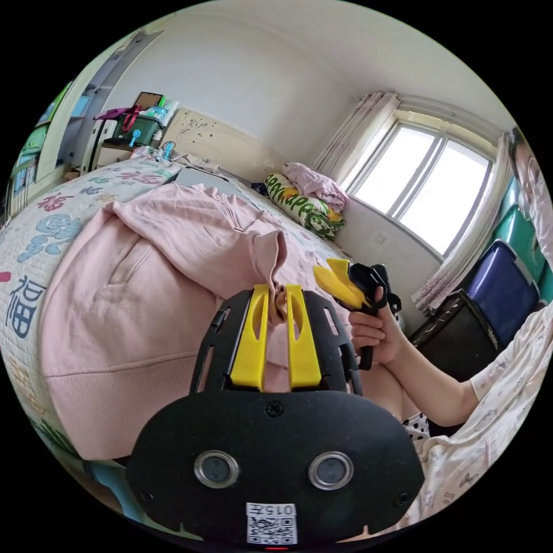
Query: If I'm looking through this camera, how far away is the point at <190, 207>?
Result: 53.4 centimeters
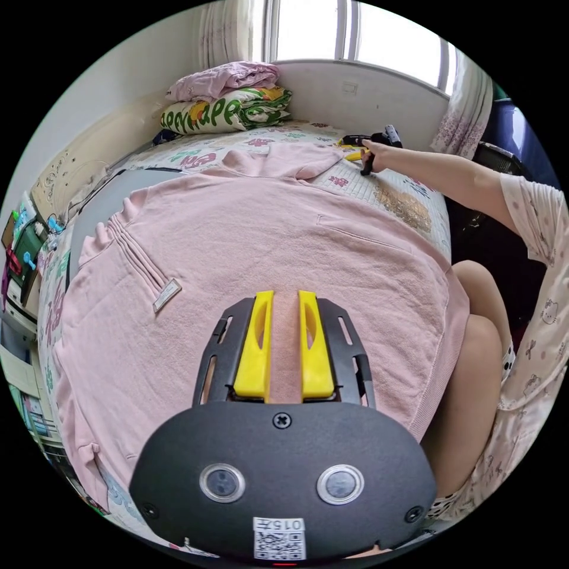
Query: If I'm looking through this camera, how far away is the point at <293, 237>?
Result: 33.6 centimeters
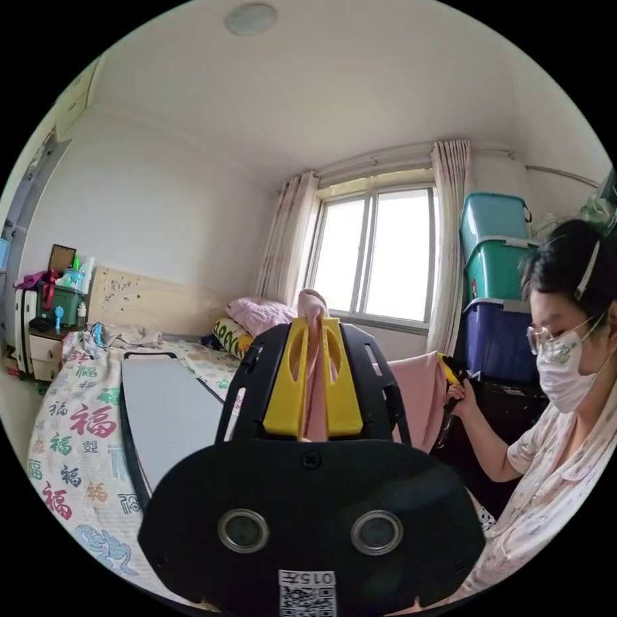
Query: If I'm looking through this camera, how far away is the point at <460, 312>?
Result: 150.2 centimeters
